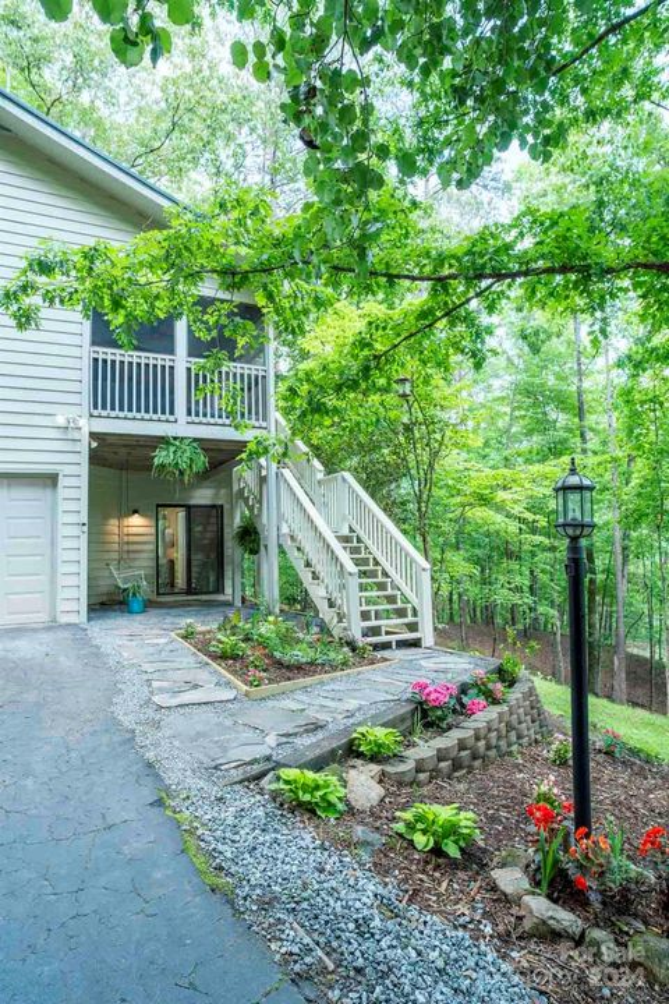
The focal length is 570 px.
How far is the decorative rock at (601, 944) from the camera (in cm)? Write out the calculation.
Opposite edges: (586, 929), (621, 963)
Real size ≈ 17.8 cm
Size in pixels = sqrt((621 - 586)^2 + (963 - 929)^2) = 49 px
Distance from the camera = focal length * real size / size in pixels = 570 * 17.8 / 49 = 207.1 cm
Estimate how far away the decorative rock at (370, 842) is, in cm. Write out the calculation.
Opposite edges: (354, 825), (380, 850)
Real size ≈ 16.8 cm
Size in pixels = sqrt((380 - 354)^2 + (850 - 825)^2) = 36 px
Distance from the camera = focal length * real size / size in pixels = 570 * 16.8 / 36 = 266.0 cm
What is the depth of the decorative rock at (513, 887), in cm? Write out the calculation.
Opposite edges: (497, 868), (517, 902)
Real size ≈ 16.8 cm
Size in pixels = sqrt((517 - 497)^2 + (902 - 868)^2) = 39 px
Distance from the camera = focal length * real size / size in pixels = 570 * 16.8 / 39 = 245.5 cm
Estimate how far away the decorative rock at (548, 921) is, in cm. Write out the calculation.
Opposite edges: (520, 913), (581, 921)
Real size ≈ 23.2 cm
Size in pixels = sqrt((581 - 520)^2 + (921 - 913)^2) = 62 px
Distance from the camera = focal length * real size / size in pixels = 570 * 23.2 / 62 = 213.3 cm
